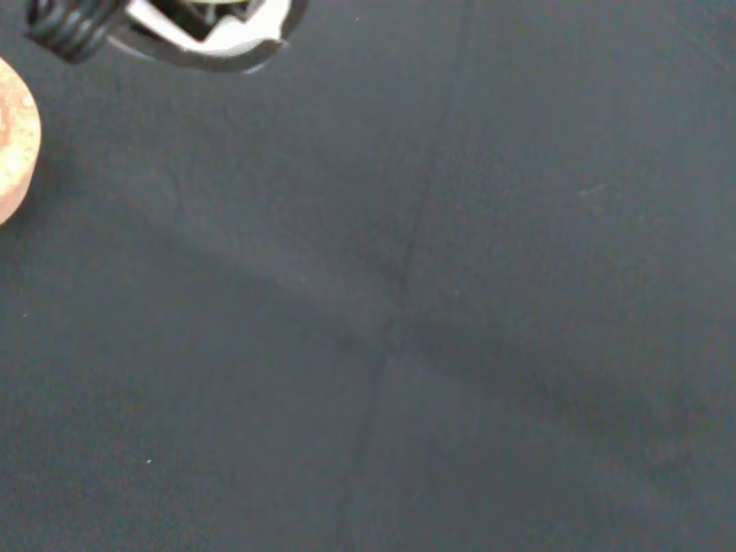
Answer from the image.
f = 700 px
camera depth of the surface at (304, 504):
31 cm
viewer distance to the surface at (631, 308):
47 cm
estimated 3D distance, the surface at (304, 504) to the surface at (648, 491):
23 cm
